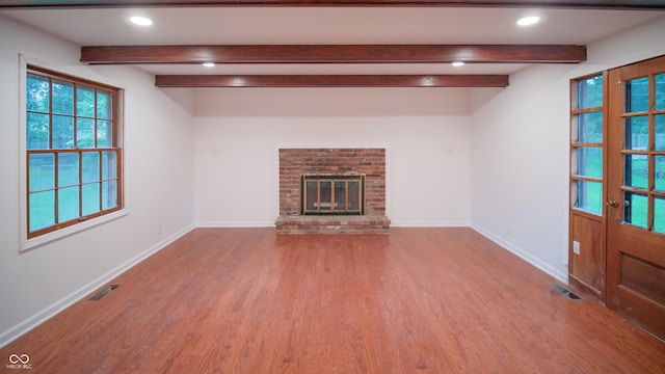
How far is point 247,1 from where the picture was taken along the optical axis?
2277 millimetres

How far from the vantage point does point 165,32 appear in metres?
3.25

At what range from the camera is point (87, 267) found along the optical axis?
360 cm

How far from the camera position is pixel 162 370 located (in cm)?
233

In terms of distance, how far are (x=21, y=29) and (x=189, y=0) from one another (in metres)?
1.64

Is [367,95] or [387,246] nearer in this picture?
[387,246]

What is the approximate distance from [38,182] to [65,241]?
559mm

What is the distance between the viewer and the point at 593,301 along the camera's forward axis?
11.0 ft

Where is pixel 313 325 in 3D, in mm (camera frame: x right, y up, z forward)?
(-148, -1069, 2910)

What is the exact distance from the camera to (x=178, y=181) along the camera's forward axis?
18.9 ft

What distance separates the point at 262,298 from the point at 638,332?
2970mm

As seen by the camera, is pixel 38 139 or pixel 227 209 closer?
pixel 38 139

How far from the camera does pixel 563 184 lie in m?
3.86

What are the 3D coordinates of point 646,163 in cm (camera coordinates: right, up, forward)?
(238, 18, 286)

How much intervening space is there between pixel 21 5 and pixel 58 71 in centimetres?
114

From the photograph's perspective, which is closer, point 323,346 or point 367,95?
point 323,346

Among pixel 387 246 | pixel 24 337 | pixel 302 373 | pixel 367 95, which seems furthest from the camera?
pixel 367 95

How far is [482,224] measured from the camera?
6055mm

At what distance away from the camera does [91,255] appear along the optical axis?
3674 millimetres

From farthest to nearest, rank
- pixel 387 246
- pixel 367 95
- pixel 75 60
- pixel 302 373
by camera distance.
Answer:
1. pixel 367 95
2. pixel 387 246
3. pixel 75 60
4. pixel 302 373

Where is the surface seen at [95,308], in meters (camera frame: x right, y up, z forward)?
(-2.05, -1.04, 3.25)

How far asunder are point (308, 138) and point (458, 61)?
10.7 feet

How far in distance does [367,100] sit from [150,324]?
4773 millimetres
